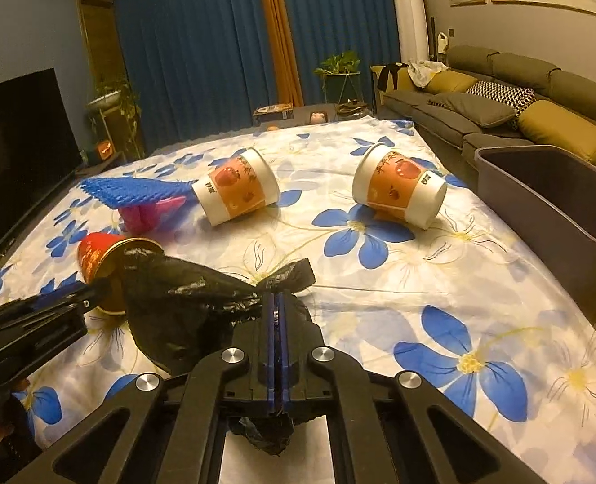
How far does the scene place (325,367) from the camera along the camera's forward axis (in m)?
0.075

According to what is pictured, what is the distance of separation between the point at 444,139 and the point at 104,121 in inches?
100.53

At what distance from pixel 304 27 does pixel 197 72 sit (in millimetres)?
1338

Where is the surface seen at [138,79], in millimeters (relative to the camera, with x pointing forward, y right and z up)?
(2487, -1864, 1943)

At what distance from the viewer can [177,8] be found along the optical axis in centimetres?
206.7

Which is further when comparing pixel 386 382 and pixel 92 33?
pixel 92 33

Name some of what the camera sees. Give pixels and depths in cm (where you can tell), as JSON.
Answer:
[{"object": "black trash bag", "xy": [186, 294], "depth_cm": 12.8}, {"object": "grey bin", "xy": [555, 204]}, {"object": "can", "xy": [105, 254], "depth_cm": 18.4}]

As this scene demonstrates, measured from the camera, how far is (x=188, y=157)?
522 mm

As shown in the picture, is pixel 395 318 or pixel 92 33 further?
pixel 92 33

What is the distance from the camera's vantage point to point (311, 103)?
2.980 metres

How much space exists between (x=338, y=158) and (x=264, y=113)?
1.408 metres

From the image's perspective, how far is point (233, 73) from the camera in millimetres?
2670

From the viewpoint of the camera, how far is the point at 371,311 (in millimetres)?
196

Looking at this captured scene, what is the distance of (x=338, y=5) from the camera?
226.6cm

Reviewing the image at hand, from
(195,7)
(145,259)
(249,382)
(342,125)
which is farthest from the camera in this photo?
(195,7)

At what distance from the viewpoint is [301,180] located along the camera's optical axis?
1.216ft

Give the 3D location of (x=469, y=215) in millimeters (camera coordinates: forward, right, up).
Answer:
(269, 194, 28)

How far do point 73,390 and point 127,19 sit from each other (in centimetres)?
374.1
